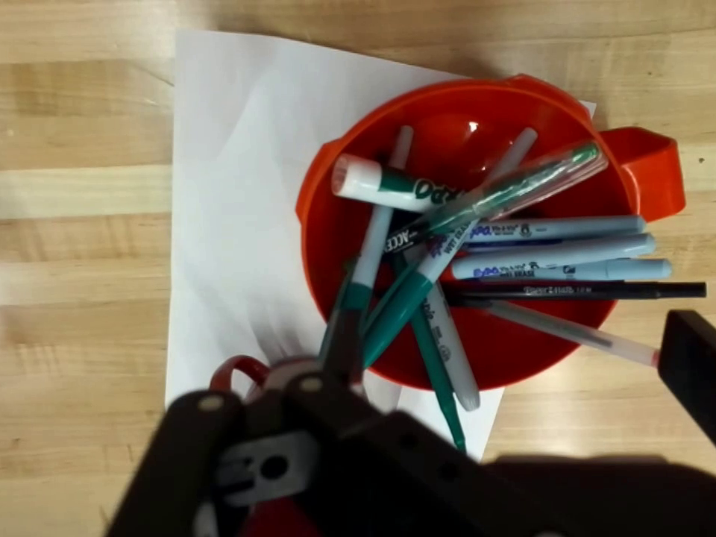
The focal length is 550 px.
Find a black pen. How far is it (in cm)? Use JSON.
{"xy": [582, 289], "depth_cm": 23.3}
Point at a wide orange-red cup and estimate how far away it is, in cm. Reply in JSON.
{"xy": [467, 116], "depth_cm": 27.4}
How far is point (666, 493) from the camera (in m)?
0.087
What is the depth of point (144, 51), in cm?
26.7
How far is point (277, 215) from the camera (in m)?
0.302
